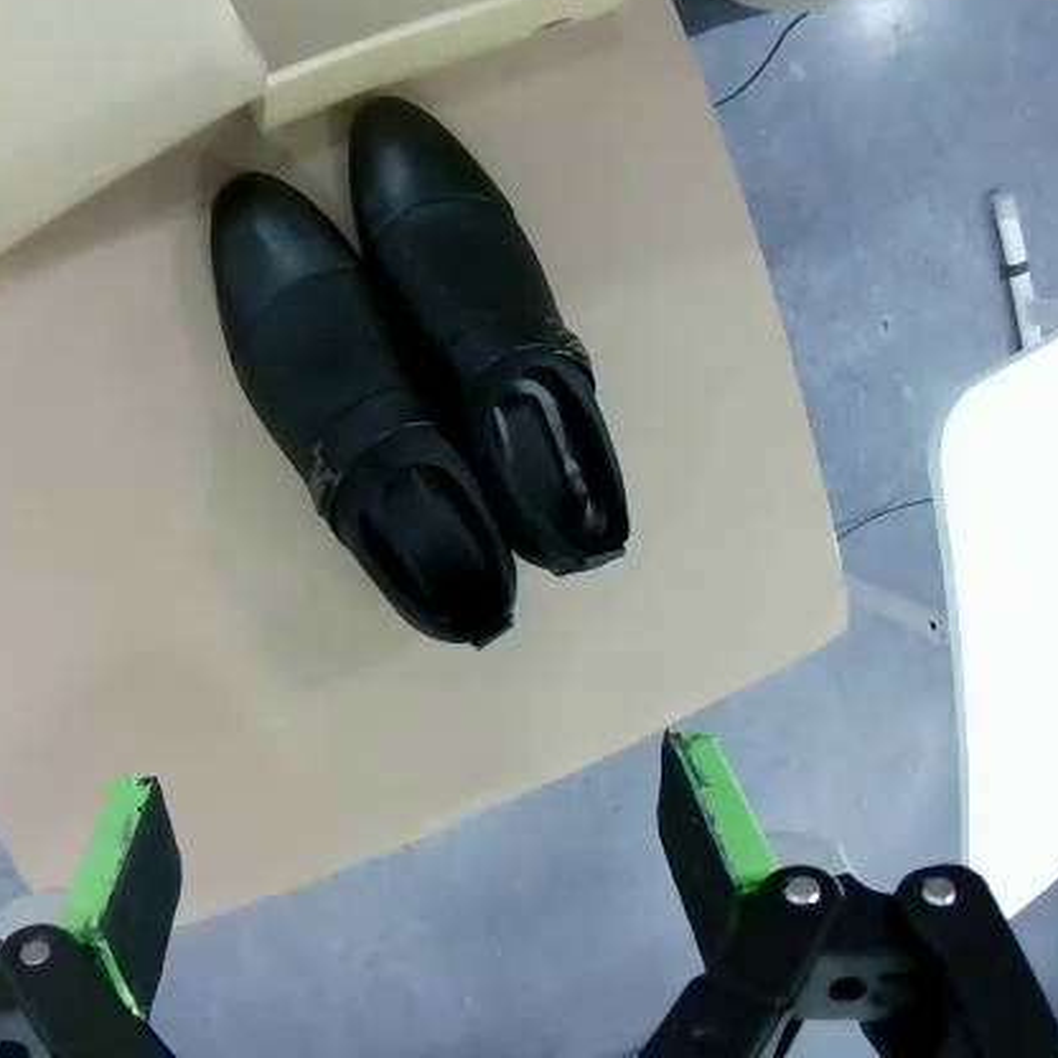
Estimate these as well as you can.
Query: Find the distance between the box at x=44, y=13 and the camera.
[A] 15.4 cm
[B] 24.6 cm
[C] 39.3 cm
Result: C
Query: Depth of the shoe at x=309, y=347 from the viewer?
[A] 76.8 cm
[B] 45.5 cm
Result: B
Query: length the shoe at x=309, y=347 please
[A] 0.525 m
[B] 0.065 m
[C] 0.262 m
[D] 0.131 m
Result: C
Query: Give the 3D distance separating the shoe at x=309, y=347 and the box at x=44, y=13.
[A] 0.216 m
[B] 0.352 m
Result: A
